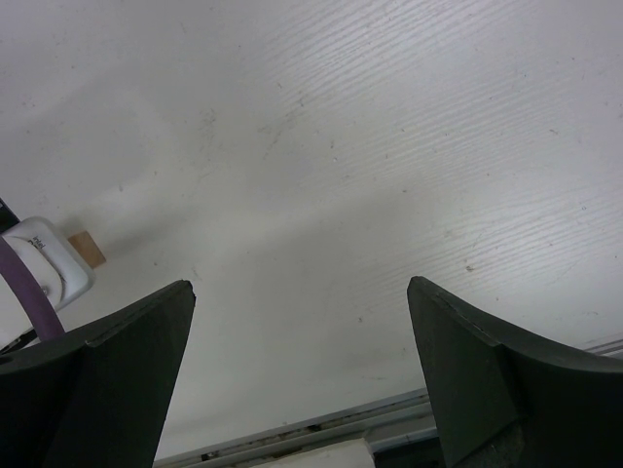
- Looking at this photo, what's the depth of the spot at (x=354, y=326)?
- 29.6 centimeters
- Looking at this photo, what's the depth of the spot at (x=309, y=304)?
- 29.7 centimeters
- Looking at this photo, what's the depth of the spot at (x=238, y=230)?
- 28.8 centimeters
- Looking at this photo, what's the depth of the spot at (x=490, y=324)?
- 9.4 centimeters
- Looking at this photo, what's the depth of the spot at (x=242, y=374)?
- 32.4 centimeters
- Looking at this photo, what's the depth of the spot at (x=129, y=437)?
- 9.8 centimeters
